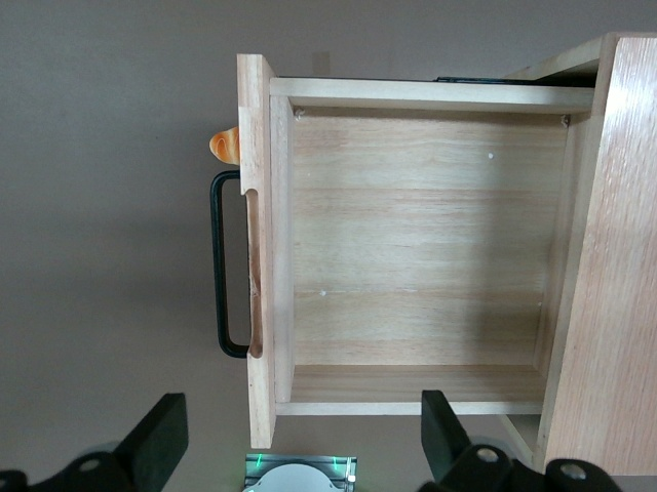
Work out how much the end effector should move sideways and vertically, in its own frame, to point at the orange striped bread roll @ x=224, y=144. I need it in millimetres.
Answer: Left: 131 millimetres, then up: 134 millimetres.
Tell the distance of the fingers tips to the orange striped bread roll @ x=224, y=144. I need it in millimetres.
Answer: 445 millimetres.
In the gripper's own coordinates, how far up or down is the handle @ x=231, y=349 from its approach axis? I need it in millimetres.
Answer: Down: 66 millimetres.
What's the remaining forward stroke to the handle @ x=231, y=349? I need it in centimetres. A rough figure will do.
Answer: 18 centimetres.
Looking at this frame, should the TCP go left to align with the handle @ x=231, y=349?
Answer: Yep.
